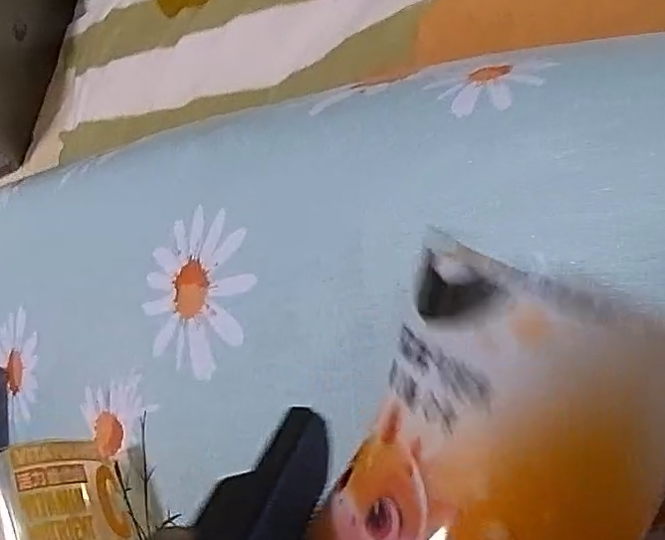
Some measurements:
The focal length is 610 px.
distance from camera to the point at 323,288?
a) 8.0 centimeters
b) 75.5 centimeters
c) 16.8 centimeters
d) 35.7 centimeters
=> c
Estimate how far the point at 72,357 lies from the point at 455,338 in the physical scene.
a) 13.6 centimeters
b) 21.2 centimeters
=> b
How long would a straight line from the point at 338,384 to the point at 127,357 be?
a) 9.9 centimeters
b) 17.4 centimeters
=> a
